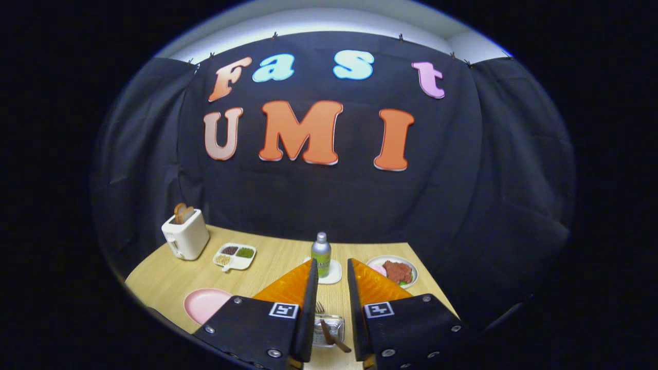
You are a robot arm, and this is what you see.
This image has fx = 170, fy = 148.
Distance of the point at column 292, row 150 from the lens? I'd estimate 68.8 centimetres.
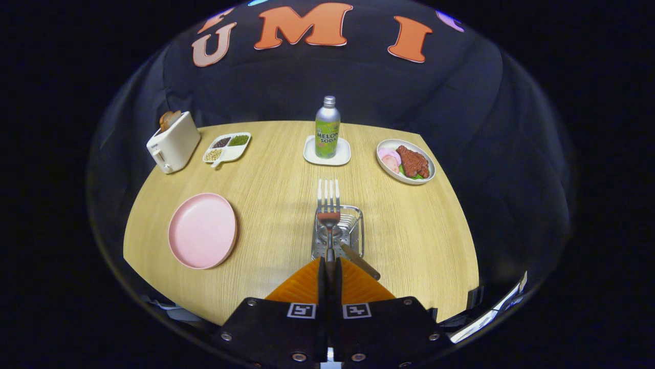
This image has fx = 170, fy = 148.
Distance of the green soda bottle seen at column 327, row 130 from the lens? I'd estimate 38.3 centimetres.
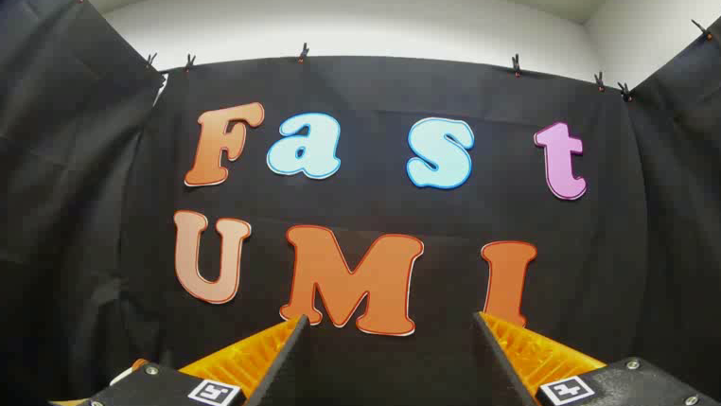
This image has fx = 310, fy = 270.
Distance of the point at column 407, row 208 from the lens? I'd estimate 79.4 centimetres.
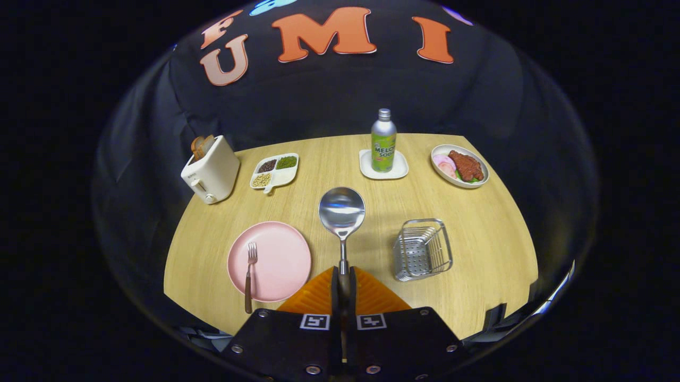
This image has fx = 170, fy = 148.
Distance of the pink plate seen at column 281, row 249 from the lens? I'd estimate 34.3 centimetres.
